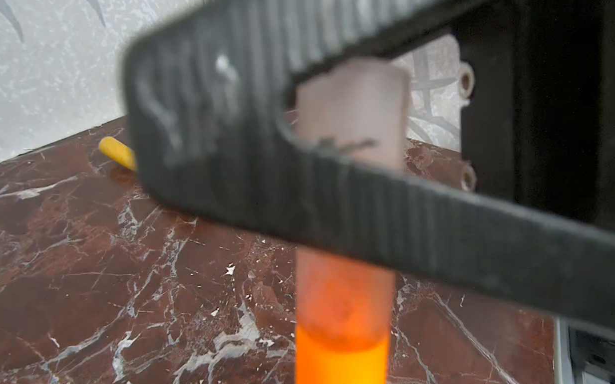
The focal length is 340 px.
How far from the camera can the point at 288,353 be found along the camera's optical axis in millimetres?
280

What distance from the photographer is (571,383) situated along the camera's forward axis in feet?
0.835

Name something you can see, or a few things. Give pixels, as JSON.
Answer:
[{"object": "cap", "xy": [349, 113]}]

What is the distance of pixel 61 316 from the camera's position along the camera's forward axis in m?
0.311

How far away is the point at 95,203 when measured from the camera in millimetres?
440

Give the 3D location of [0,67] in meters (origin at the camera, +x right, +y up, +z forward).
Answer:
(-0.425, 0.161, 0.524)

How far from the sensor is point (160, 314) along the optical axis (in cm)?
31.3

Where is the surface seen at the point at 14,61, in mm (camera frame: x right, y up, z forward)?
(-416, 172, 534)

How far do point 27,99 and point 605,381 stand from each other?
78.8 centimetres

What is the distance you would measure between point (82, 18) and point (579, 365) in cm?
79.0

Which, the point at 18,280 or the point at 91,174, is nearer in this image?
the point at 18,280

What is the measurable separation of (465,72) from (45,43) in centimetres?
67.2

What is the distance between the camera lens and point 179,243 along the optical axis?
0.386 m

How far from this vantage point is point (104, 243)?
0.385m

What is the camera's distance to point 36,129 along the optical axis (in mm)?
574

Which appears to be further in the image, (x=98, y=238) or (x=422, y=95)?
(x=422, y=95)

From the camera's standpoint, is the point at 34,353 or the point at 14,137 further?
the point at 14,137

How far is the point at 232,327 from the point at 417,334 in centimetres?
16.7
